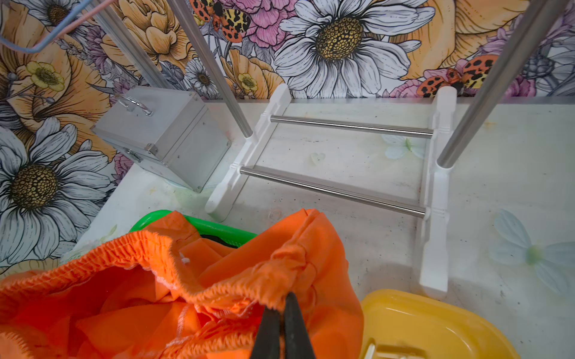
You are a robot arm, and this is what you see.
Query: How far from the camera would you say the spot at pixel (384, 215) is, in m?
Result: Approx. 0.369 m.
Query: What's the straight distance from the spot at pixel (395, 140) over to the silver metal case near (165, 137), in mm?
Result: Approx. 480 mm.
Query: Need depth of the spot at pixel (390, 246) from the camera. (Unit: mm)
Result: Approx. 342 mm.
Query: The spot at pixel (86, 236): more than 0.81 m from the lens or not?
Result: No.
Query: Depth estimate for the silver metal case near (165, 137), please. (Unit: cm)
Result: Approx. 40.1 cm.
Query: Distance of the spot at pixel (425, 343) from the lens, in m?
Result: Approx. 0.270 m.
